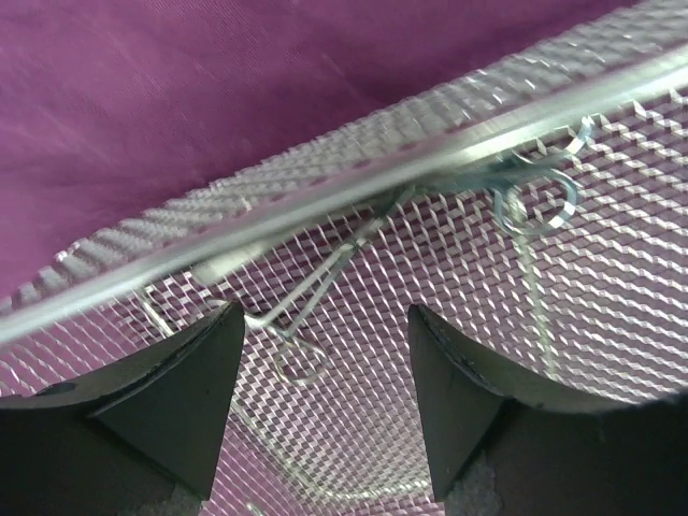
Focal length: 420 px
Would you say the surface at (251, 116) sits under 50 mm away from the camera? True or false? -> false
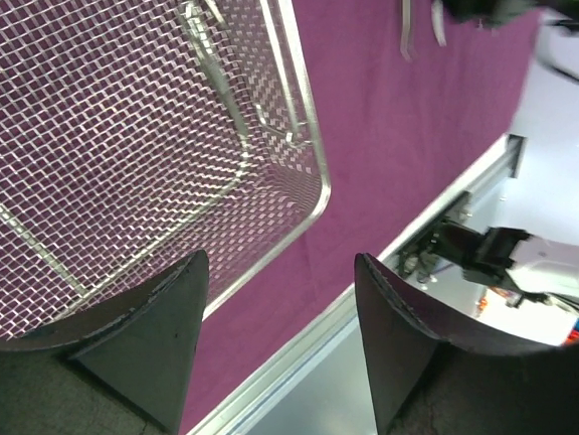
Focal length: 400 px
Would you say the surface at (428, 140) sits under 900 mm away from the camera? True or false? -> true
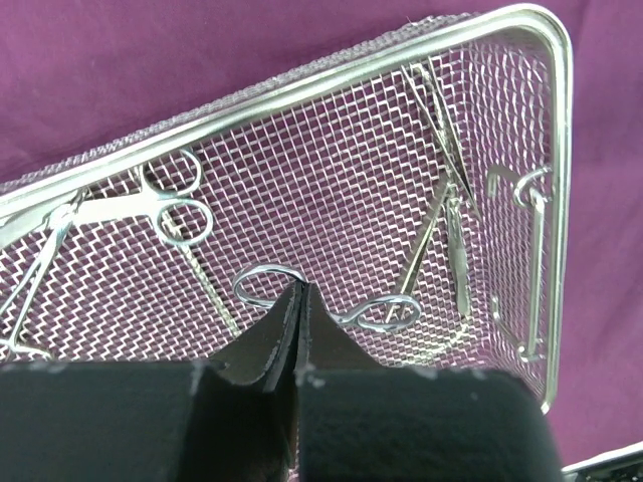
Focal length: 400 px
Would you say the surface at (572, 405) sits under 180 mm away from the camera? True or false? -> false
